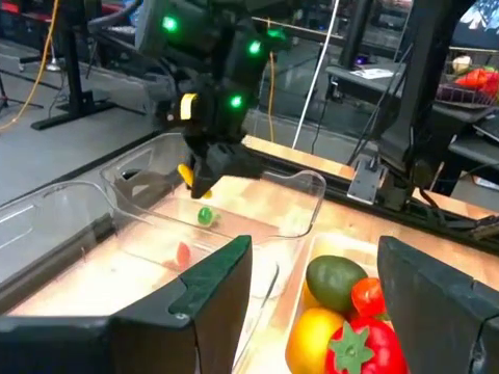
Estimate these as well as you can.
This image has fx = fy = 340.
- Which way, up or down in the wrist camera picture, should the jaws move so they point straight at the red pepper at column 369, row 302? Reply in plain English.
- Head down to aim at the red pepper at column 369, row 302.
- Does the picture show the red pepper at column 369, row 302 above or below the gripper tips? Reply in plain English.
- In the picture, the red pepper at column 369, row 302 is below the gripper tips.
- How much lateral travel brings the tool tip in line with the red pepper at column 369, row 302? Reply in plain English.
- My estimate is 5.8 centimetres to the right.
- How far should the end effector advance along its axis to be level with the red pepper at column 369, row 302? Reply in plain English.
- 13.9 centimetres in the pointing direction.
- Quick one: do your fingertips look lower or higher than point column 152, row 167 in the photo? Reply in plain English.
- In the photo, the fingertips appear lower than point column 152, row 167.
